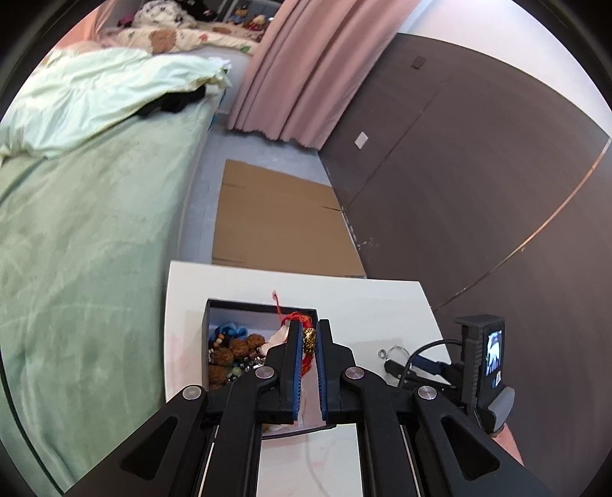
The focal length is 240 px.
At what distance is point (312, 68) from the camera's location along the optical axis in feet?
3.421

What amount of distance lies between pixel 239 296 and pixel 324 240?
2.909ft

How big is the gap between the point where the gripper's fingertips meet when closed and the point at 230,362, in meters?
0.100

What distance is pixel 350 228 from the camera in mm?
1254

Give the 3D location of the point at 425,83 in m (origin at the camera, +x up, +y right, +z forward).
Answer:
(0.903, 0.582, 0.787)

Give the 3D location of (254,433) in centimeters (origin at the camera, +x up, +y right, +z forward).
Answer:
(-4.9, -1.6, 5.5)

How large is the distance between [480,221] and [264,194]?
964 millimetres

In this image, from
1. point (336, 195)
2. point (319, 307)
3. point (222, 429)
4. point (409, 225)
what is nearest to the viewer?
point (222, 429)

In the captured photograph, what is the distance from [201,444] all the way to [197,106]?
28.72 inches

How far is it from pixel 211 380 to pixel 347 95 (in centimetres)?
167.5

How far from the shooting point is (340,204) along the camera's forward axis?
1.365 metres

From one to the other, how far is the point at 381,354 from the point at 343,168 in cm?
129.1

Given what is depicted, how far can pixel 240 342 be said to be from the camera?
200 mm

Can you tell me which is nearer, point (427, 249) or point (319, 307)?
point (319, 307)

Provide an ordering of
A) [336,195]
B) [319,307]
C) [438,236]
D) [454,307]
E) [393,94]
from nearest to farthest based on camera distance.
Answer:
[319,307] < [454,307] < [438,236] < [393,94] < [336,195]

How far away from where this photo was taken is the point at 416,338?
1.168 ft

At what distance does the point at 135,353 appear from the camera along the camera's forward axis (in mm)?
173

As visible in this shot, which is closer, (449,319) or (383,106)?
(449,319)

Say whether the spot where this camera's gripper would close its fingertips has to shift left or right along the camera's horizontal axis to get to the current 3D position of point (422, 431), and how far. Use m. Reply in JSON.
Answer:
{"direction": "right", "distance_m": 0.035}

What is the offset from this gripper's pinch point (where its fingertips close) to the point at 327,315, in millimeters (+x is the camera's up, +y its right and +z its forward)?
(-30, 27, 175)

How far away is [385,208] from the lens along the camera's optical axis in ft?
3.389

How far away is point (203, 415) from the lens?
0.060 metres

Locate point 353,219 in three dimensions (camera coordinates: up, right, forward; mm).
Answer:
(254, 246, 1243)

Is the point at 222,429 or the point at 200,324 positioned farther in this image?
the point at 200,324

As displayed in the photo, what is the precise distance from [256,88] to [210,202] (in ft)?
2.681

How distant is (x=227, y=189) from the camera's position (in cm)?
103.0

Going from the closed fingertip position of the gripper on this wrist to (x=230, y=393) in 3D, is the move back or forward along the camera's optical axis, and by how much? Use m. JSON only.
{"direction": "back", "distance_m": 0.063}
